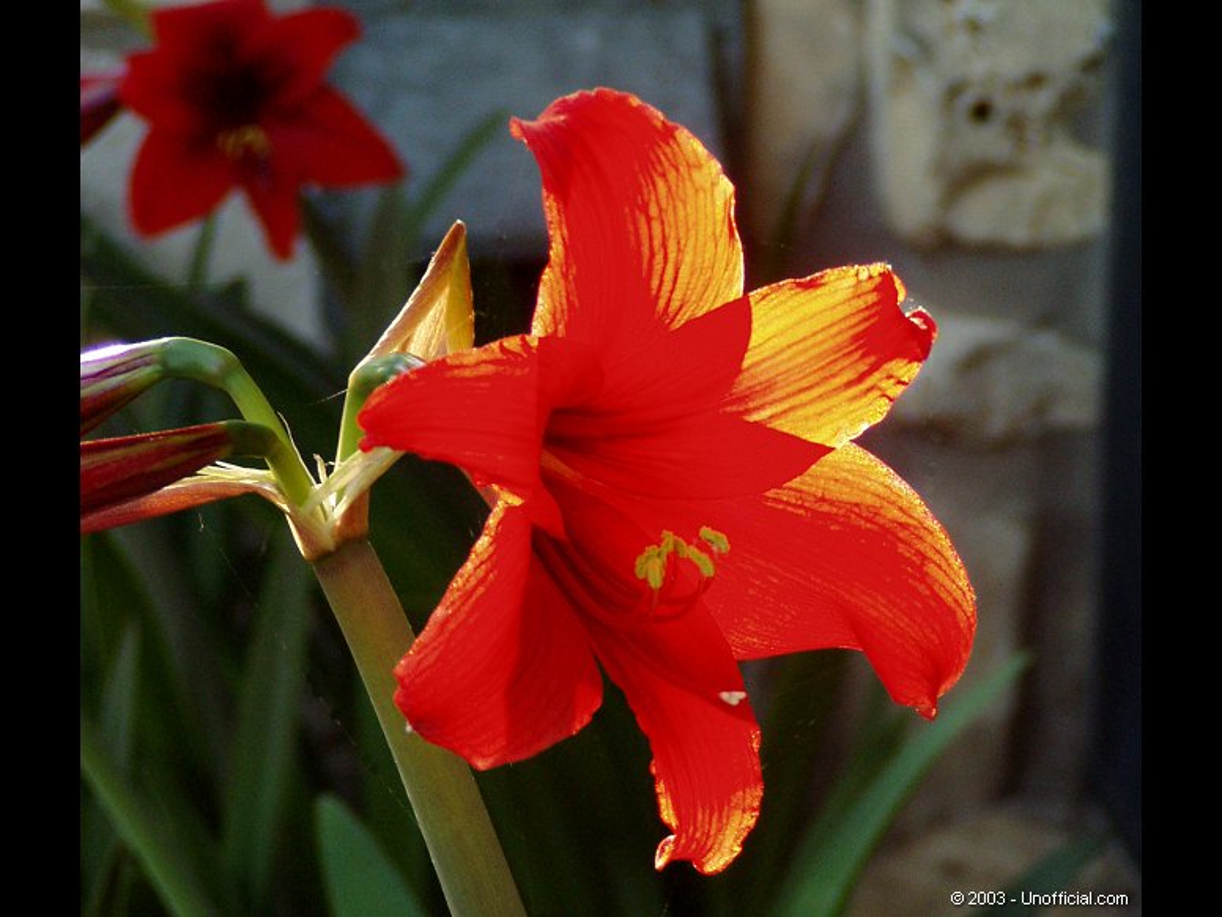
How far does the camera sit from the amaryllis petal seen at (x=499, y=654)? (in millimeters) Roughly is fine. It's 349 mm away.
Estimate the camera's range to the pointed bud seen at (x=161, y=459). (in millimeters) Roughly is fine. Around 326 mm.
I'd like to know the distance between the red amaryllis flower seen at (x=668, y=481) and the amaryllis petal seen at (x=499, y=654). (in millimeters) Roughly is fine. About 58 mm, straight-line.
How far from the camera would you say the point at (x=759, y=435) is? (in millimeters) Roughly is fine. I'd say 384 mm.
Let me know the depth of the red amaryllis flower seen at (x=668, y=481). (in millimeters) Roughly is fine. The depth is 386 mm.
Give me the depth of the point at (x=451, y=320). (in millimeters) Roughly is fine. The camera is 372 mm from the point at (x=451, y=320).
